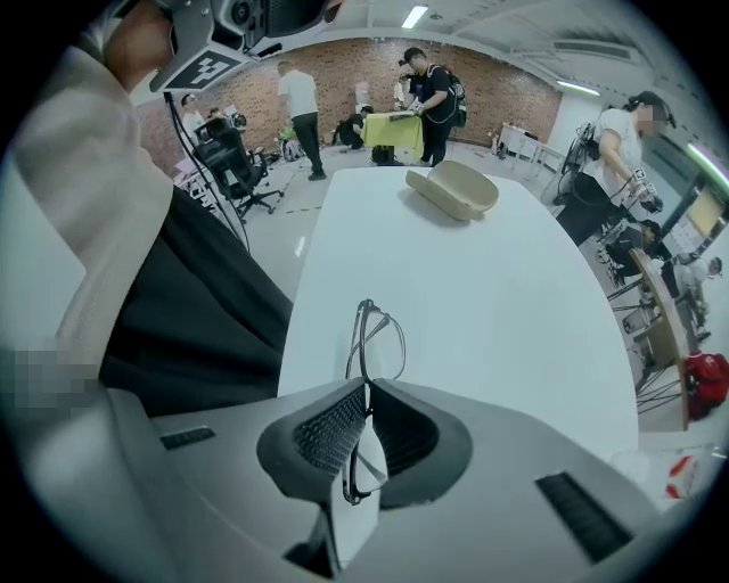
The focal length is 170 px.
Q1. whether pixel column 333, row 222 is farther from the viewer than the table at column 478, row 297
Yes or no?
A1. yes

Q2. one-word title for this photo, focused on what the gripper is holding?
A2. Eyeglasses

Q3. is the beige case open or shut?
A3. The beige case is open.

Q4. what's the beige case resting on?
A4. It's on the white table.

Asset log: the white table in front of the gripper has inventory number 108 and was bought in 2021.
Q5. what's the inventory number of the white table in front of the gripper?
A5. The white table's inventory number is 108.

